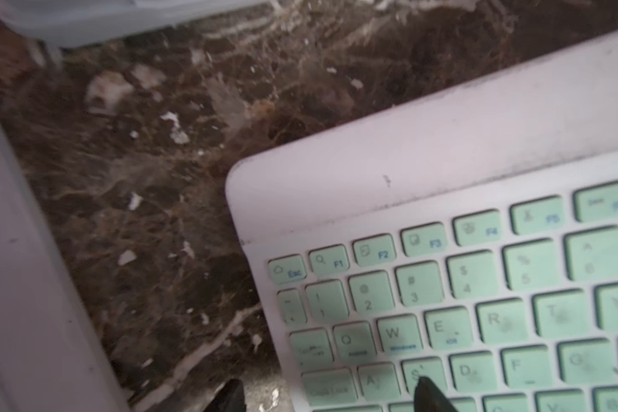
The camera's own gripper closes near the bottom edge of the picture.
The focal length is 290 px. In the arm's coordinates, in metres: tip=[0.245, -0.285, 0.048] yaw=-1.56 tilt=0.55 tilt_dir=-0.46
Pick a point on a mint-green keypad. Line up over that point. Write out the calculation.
Mint-green keypad: pixel (531, 260)
Where the gripper would land: (317, 373)
Gap right in the picture ≈ 0.062 m
Gap up in the picture ≈ 0.041 m
Picture right, in the arm's axes = (cos(yaw), sin(yaw)) = (cos(-1.56), sin(-1.56)) = (0.011, -1.000)
Picture up, in the arm's axes = (-sin(yaw), cos(yaw)) = (1.000, 0.011)
Move = gap right × picture right + gap up × picture up = 0.062 × (0.011, -1.000) + 0.041 × (1.000, 0.011) = (0.042, -0.062) m
Goal = tip + move = (0.245, -0.285) + (0.042, -0.062) = (0.287, -0.347) m
Length of the move = √(0.042² + (-0.062)²) = 0.075 m
Lined up to begin with (within 0.02 m)? 0.075 ≥ 0.02, so no
